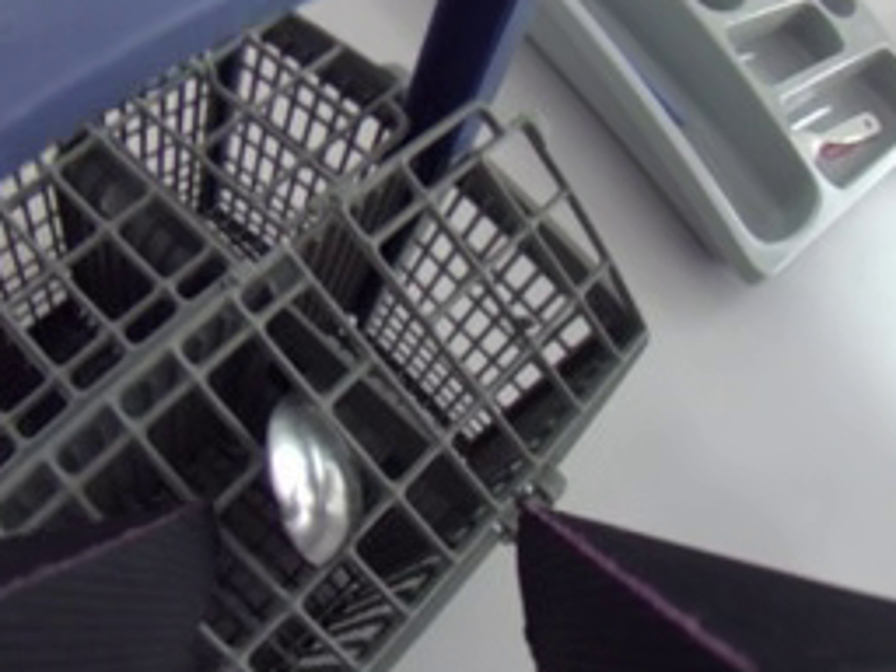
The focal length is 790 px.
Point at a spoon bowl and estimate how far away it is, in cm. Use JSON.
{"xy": [309, 477], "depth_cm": 14.0}
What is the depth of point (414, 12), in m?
0.389
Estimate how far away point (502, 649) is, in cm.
26.3
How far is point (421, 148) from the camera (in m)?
0.171
